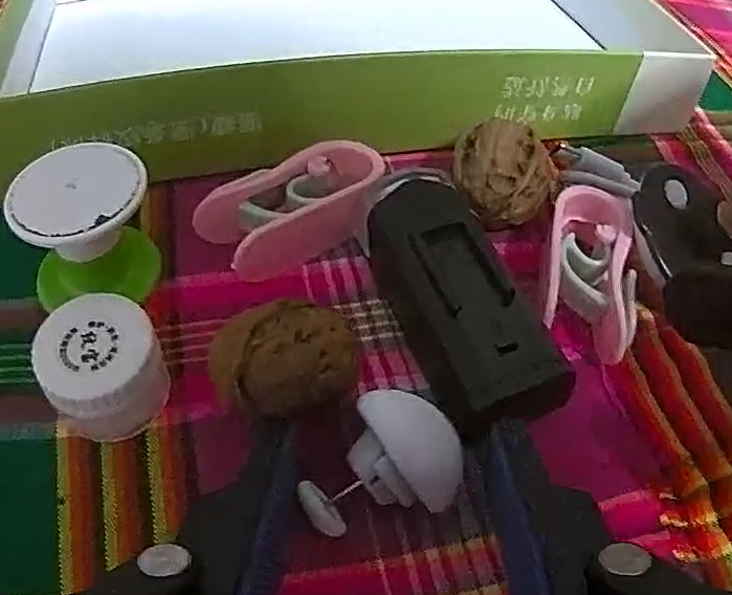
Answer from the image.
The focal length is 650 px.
The picture puts the white jar at (98, 364) at a depth of 119mm.
The distance from the camera to the black rectangular holder at (465, 306) is 136mm.
The white-and-green spool at (83, 222) appears at a camera distance of 126mm.
Of the spot at pixel (602, 10) and the open green-and-white box at (350, 107), nearest the camera position is the open green-and-white box at (350, 107).
Of the spot at pixel (194, 428) and the spot at pixel (50, 573), the lower depth value goes to the spot at pixel (50, 573).
The camera sees the spot at pixel (51, 389) at a depth of 115mm.
The distance between the camera and the spot at pixel (664, 243) comes out to 150mm.
